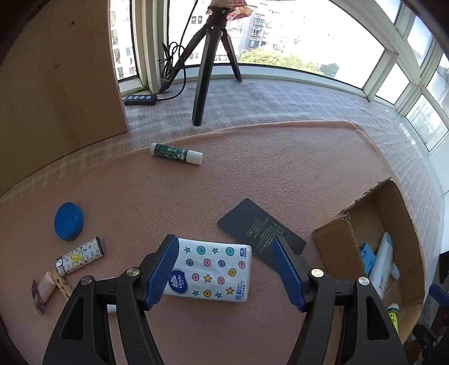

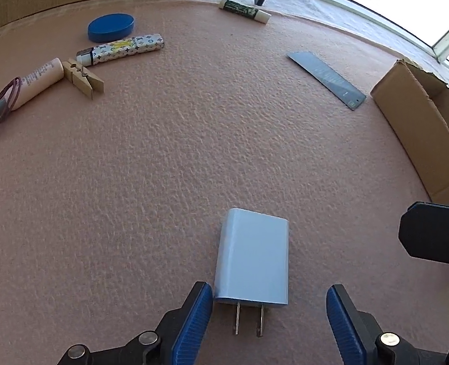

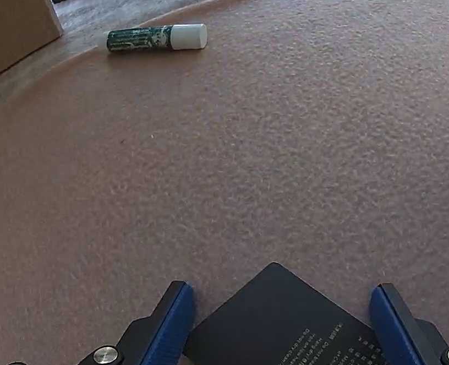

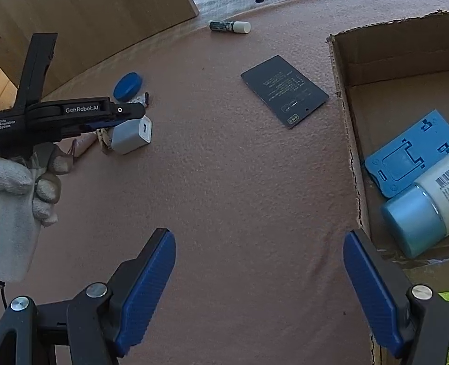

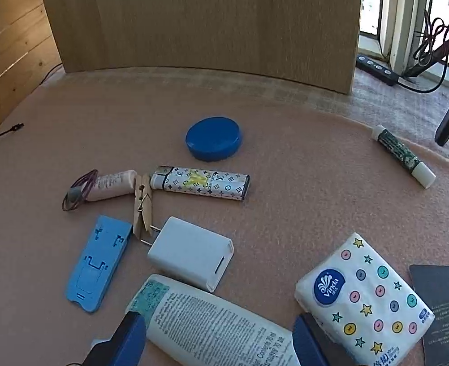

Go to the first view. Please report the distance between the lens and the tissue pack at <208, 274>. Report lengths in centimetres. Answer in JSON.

{"estimate_cm": 13.4}

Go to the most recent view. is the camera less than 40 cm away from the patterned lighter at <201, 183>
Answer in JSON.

{"estimate": true}

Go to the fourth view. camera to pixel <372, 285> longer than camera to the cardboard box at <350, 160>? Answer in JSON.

{"estimate": false}

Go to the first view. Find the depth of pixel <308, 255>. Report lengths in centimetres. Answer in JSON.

{"estimate_cm": 17.9}

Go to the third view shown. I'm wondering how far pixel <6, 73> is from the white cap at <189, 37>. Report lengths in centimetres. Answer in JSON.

{"estimate_cm": 17.3}

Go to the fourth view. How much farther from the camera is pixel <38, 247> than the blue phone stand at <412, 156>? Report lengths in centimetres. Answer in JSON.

{"estimate_cm": 20.2}

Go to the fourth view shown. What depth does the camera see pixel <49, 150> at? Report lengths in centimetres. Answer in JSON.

{"estimate_cm": 25.3}

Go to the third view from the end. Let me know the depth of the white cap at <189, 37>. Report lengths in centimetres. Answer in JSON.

{"estimate_cm": 18.7}

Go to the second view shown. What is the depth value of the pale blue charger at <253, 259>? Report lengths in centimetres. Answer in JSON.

{"estimate_cm": 11.9}

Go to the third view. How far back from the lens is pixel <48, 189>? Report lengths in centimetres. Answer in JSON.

{"estimate_cm": 16.2}

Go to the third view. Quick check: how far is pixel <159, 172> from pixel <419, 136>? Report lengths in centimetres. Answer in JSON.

{"estimate_cm": 12.5}

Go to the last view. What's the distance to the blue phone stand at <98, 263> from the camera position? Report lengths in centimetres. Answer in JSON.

{"estimate_cm": 19.4}

